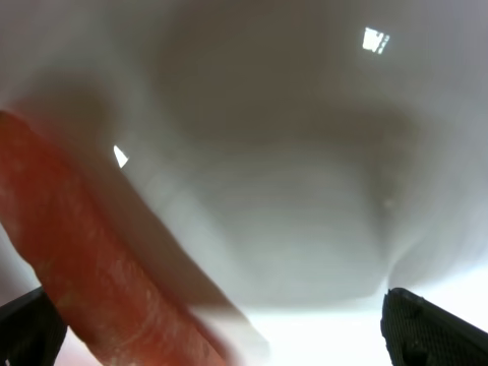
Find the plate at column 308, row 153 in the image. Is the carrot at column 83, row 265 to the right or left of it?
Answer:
Left
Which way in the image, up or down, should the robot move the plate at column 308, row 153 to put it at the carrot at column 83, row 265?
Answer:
Down
